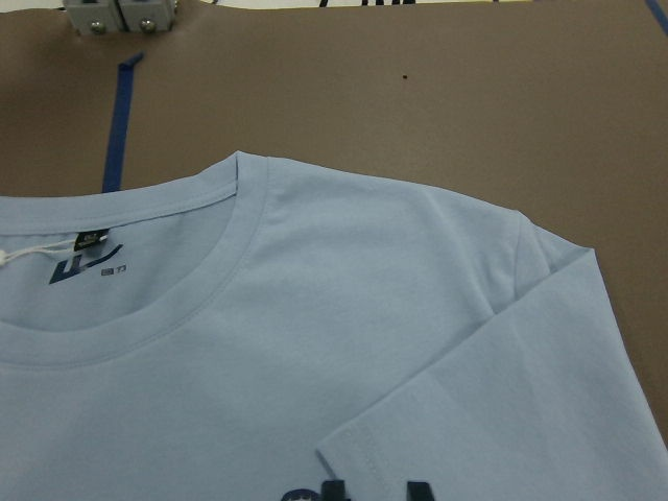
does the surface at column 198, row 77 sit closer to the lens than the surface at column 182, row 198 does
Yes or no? No.
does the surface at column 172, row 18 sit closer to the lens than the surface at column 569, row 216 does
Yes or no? No.
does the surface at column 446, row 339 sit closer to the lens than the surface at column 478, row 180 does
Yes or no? Yes.
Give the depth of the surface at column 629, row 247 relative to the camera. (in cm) Approximately 27.2cm.
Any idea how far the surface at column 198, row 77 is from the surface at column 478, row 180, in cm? Around 19.4cm.
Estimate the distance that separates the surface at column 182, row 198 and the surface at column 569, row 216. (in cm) It comes to 22.4cm.
